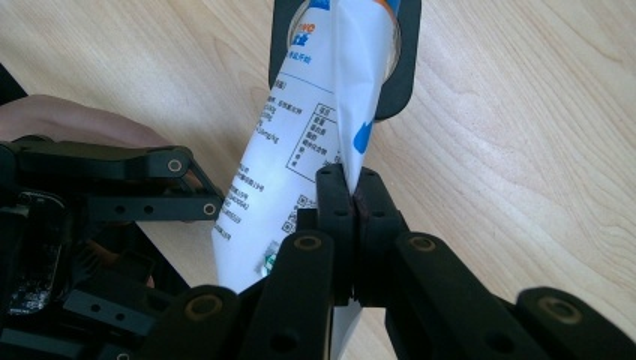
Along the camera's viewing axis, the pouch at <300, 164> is 117 mm out.
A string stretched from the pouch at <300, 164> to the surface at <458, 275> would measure 68 mm.
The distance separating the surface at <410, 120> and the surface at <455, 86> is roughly 42 mm.
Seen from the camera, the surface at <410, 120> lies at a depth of 246 mm.
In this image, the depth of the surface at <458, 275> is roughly 62 mm.
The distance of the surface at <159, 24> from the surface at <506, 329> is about 280 mm.
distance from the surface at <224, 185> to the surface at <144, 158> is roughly 130 mm
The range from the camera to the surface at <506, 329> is 49 mm.
